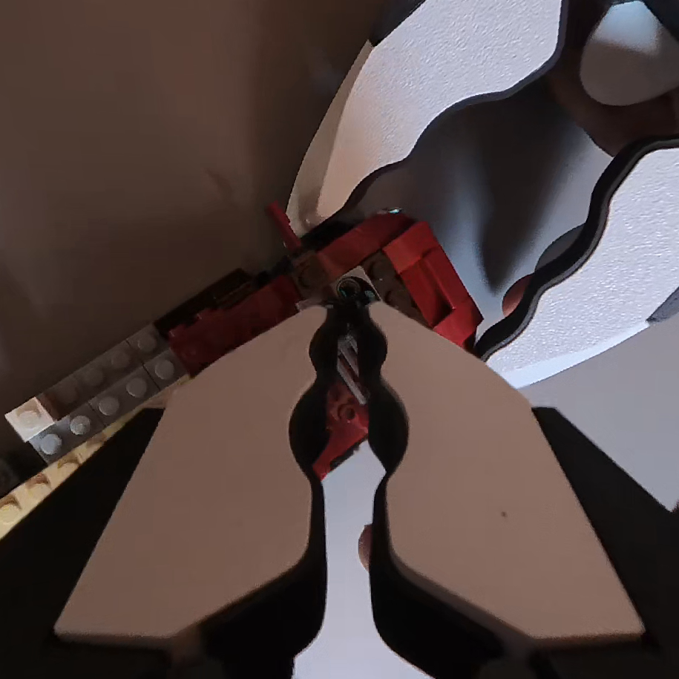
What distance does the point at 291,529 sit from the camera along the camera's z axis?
7.5 centimetres

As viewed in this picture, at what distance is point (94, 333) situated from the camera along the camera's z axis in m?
0.168

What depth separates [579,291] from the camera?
0.144 m

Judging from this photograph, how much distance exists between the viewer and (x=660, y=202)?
5.24 inches

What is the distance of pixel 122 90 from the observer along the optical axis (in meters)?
0.170

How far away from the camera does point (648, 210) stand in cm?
13.4

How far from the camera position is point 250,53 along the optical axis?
18.0 centimetres

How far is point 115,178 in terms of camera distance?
6.69 inches

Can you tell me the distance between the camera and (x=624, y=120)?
0.568ft

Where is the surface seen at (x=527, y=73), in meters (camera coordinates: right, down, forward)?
(0.042, -0.058, 0.131)

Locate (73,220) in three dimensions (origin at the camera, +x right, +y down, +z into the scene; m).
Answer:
(-0.073, -0.033, 0.167)

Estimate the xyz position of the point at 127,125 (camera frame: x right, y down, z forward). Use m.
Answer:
(-0.059, -0.060, 0.171)
